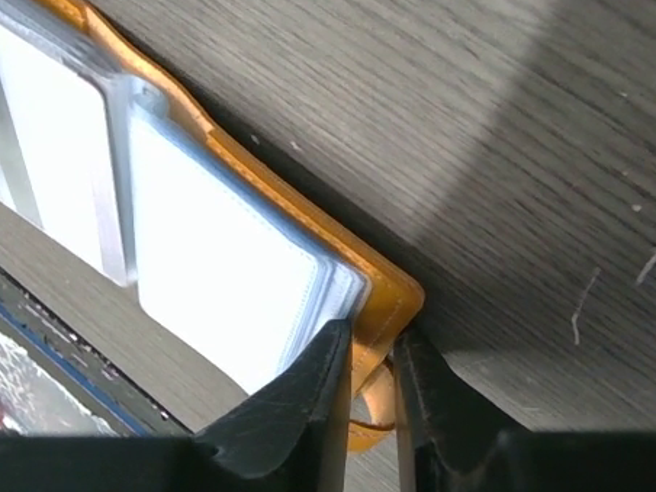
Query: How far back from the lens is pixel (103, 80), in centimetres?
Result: 14.2 cm
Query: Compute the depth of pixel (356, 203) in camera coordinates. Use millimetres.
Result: 131 mm
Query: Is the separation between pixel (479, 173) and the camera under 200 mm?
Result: yes
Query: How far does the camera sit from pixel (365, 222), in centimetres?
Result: 13.3 cm
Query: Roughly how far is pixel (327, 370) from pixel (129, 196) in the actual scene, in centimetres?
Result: 8.7 cm
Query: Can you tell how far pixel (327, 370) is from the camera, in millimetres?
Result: 109 mm
